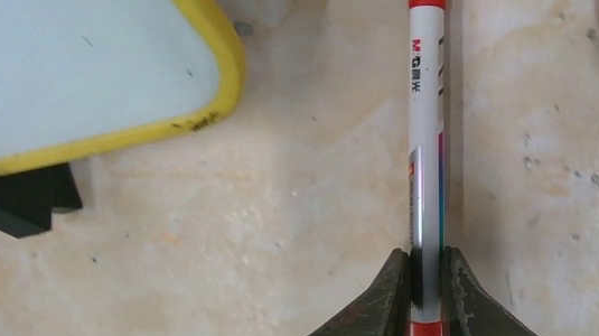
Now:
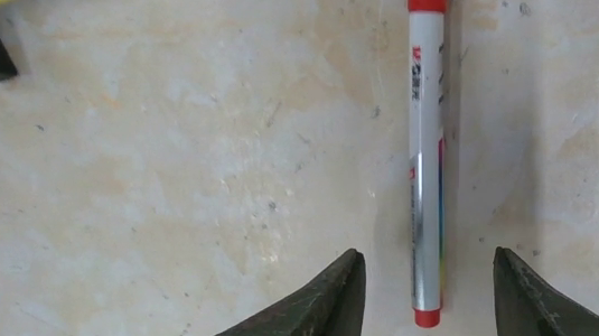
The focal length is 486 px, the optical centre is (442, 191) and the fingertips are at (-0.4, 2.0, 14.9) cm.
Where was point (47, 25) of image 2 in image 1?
[121, 163]
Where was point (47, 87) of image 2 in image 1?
[109, 221]
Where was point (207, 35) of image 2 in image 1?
[279, 183]
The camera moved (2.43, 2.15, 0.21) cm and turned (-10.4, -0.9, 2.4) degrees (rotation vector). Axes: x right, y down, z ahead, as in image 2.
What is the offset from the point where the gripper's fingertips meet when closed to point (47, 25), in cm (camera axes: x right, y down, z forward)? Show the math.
In image 1: (121, 163)
Lens distortion: small
Without the rotation = (121, 163) rotated by (10.4, 0.9, -2.4) degrees = (121, 87)
Parallax in x = 121 - 47 = 74 px
Pixels from centre = 121 - 442 = -321 px
Depth = (focal length * move right - pixels from centre * move ahead) / parallax = (486 * 2.43 - (-321) * 0.21) / 74 = (1180.98 - (-67.41)) / 74 = 1248.39 / 74 = 16.9 cm
Right of the camera ~ -14.0 cm
Down from the camera ~ -5.9 cm
From the fingertips = (right, down, depth) - fingertips = (-14.0, -5.9, 16.9) - (-0.4, 2.0, 14.9) = (-13.6, -7.9, 2.0) cm
Would the fingertips close on that exact spot? no
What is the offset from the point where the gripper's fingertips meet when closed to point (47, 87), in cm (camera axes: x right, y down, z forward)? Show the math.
In image 1: (109, 221)
Lens distortion: small
Without the rotation = (109, 221) rotated by (10.4, 0.9, -2.4) degrees = (119, 146)
Parallax in x = 119 - 47 = 72 px
Pixels from centre = 119 - 442 = -323 px
Depth = (focal length * move right - pixels from centre * move ahead) / parallax = (486 * 2.43 - (-323) * 0.21) / 72 = (1180.98 - (-67.83)) / 72 = 1248.81 / 72 = 17.3 cm
Right of the camera ~ -14.3 cm
Down from the camera ~ -3.8 cm
From the fingertips = (right, down, depth) - fingertips = (-14.3, -3.8, 17.3) - (-0.4, 2.0, 14.9) = (-13.9, -5.8, 2.4) cm
Would the fingertips close on that exact spot? no
